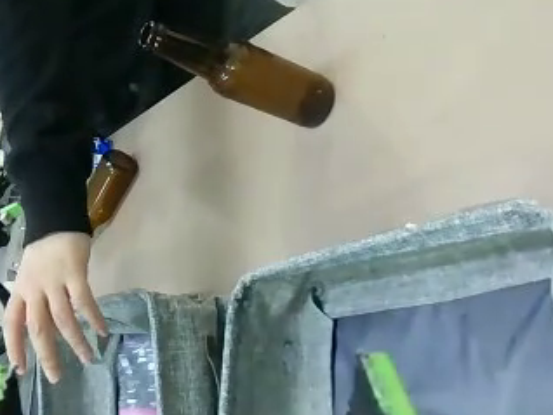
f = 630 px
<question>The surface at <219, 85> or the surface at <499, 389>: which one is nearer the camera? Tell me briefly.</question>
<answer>Should be the surface at <499, 389>.</answer>
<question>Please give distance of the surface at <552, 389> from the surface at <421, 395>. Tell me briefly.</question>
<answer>10.5 centimetres or so.</answer>
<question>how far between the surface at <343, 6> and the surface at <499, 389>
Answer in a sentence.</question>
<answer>That's roughly 39.7 centimetres.</answer>
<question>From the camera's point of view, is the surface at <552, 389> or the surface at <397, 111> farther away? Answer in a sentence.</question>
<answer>The surface at <397, 111> is deeper.</answer>
